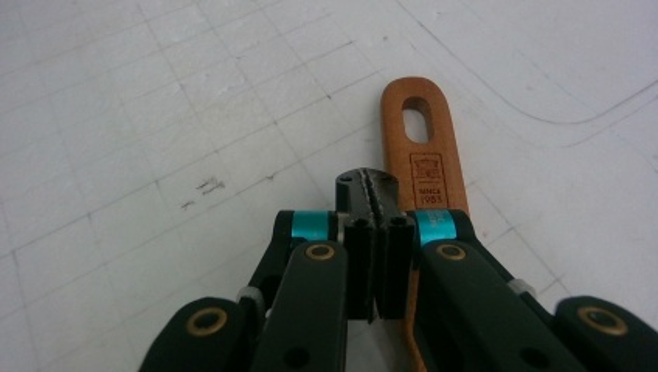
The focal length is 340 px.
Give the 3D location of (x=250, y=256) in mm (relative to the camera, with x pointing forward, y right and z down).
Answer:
(108, -25, 22)

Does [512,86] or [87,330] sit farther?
[512,86]

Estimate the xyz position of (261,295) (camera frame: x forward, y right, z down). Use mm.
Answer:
(69, -14, 22)

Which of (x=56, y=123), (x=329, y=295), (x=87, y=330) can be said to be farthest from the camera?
(x=56, y=123)

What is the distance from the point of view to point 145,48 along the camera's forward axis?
14.0cm

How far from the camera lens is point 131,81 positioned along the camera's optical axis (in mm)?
133

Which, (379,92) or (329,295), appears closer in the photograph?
(329,295)

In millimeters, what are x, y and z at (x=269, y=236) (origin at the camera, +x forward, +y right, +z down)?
(111, -19, 16)

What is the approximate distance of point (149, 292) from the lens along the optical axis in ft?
0.337

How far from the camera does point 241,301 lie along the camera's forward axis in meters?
0.066

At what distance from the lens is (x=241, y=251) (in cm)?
10.8

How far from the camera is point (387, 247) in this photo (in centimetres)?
7.5

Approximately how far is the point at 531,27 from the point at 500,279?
5.27 inches

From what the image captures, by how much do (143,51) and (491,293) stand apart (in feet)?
0.499

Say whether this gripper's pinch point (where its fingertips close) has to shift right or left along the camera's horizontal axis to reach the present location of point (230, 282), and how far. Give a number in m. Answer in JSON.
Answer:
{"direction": "left", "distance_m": 0.039}

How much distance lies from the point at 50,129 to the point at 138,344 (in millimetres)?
87

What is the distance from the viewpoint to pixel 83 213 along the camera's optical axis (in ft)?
0.372

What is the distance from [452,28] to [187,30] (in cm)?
11.5

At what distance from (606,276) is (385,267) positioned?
7.9cm

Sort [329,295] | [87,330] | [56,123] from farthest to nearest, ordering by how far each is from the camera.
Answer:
[56,123], [87,330], [329,295]

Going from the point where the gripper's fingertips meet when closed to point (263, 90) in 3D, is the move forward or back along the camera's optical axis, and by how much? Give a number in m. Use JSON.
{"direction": "forward", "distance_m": 0.022}

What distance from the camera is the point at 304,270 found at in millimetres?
64

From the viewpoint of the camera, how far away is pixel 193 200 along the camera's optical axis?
11.6cm

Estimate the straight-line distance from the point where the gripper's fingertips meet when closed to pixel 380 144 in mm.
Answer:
29

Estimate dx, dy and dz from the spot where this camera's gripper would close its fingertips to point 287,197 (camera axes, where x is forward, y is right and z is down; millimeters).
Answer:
(4, -23, -4)

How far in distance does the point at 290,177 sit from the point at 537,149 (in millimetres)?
91

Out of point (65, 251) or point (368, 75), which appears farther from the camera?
point (368, 75)
